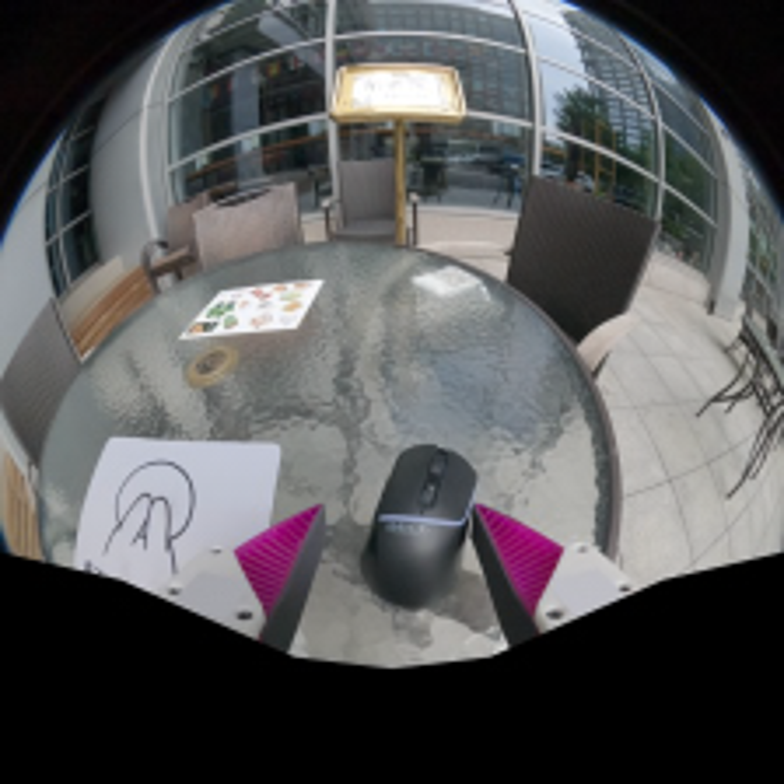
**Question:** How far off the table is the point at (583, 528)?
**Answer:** 0.0 cm.

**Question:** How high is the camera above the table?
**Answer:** 21.0 cm.

